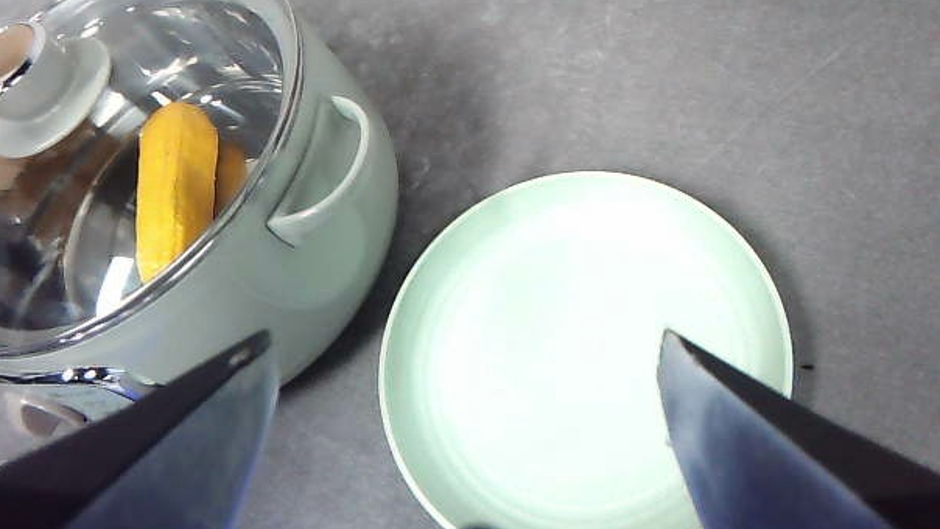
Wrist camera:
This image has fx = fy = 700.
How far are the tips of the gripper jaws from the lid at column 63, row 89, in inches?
11.1 in.
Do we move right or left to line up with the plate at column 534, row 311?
Right.
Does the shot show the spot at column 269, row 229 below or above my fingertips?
Above.
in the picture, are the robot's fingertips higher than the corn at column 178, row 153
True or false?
False.
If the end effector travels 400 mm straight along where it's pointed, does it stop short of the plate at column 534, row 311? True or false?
False.
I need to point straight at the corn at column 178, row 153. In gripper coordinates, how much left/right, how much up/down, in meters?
0.167 m to the left / 0.043 m down.
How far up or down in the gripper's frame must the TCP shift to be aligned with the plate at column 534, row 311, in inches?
4.6 in down.
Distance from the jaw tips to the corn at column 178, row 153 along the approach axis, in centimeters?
27.7 cm.
